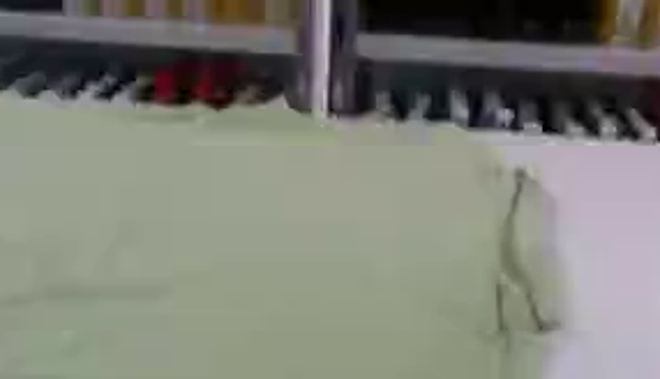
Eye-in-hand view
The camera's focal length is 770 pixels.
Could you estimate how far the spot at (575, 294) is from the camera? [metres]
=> 0.381 m
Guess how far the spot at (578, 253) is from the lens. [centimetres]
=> 42.2 cm
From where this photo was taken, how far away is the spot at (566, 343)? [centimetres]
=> 34.4 cm
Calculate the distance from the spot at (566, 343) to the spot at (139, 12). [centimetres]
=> 73.5 cm
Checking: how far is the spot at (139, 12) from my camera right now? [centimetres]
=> 94.0 cm
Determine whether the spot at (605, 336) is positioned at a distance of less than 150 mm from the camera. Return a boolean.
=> false
